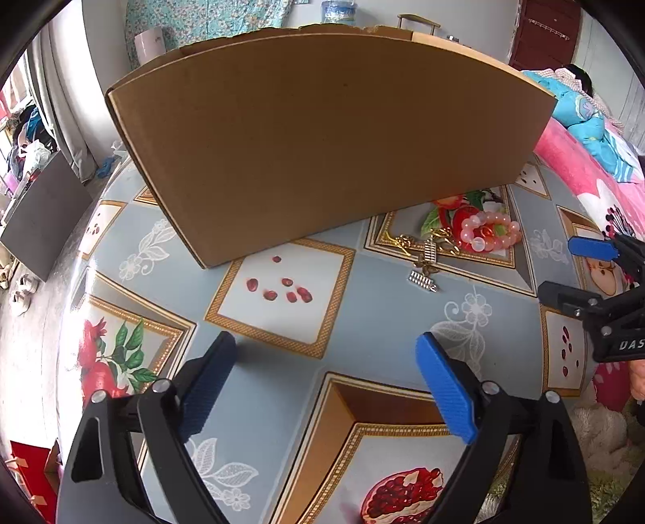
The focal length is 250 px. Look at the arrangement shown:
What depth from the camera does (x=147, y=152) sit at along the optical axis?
0.065 m

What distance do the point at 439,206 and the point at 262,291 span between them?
138 mm

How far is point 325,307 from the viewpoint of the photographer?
126mm

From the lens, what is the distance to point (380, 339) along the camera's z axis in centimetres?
11.6

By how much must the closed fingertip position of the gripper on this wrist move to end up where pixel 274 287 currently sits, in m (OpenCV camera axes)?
(-0.026, -0.026, 0.002)

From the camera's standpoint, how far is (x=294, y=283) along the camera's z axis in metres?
0.134

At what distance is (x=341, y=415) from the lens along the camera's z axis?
0.097 metres

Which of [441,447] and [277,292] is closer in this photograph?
[441,447]

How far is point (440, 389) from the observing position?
8.1 centimetres

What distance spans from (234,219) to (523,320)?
0.592ft

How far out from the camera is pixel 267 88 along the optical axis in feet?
0.212

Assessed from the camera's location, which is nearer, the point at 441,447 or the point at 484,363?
the point at 441,447

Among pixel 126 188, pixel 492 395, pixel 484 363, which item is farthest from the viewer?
pixel 126 188

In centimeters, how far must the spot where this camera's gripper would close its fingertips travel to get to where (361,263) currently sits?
4.6

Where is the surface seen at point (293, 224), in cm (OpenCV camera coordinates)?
(-1.6, -2.6, 13.5)

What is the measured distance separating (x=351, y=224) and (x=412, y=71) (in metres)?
0.100

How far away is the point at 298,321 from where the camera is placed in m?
0.122

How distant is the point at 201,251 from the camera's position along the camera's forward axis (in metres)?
0.122

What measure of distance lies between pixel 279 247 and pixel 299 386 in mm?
81

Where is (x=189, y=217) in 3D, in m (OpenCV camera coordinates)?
(-0.061, -0.025, 0.100)

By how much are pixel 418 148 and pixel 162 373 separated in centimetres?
18.2

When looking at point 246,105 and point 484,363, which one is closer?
point 246,105

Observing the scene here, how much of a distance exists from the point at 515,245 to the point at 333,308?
15.1 cm

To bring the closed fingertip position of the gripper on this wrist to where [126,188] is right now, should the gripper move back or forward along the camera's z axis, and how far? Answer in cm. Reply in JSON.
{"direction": "forward", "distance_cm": 4.6}

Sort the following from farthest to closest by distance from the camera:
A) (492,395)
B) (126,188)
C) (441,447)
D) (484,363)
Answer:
(126,188) → (484,363) → (441,447) → (492,395)

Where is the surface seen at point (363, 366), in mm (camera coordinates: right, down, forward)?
(19, 45, 109)

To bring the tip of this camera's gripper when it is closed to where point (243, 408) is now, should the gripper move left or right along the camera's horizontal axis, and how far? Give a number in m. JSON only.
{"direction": "left", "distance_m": 0.035}
